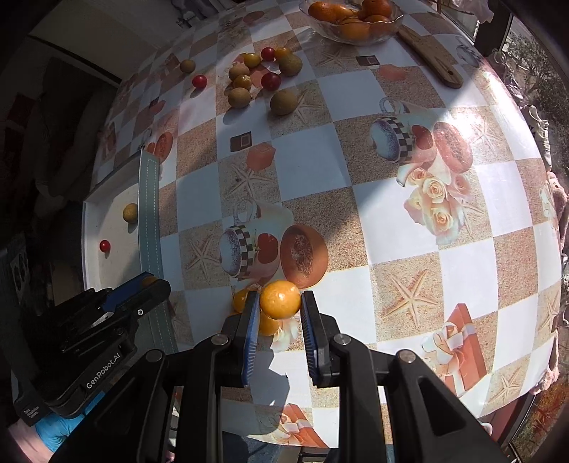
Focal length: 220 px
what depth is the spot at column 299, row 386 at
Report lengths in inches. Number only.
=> 7
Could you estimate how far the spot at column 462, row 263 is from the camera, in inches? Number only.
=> 5
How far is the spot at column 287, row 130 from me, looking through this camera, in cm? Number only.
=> 19
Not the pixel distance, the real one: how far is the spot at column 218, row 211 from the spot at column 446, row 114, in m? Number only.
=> 0.25
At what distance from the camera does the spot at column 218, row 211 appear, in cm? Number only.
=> 21
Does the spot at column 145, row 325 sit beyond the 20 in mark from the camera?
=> No.
